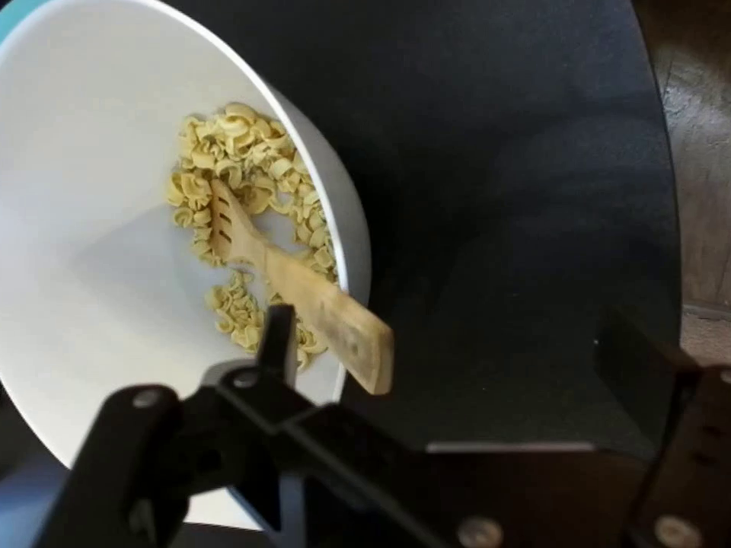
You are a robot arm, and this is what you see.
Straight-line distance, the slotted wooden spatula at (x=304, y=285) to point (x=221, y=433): 14.6 cm.
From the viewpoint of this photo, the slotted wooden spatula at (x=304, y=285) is 25.6 cm away.
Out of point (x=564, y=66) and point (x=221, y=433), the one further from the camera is point (x=564, y=66).
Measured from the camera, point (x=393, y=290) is 40.5 cm away.
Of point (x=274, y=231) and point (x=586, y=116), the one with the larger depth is point (x=274, y=231).
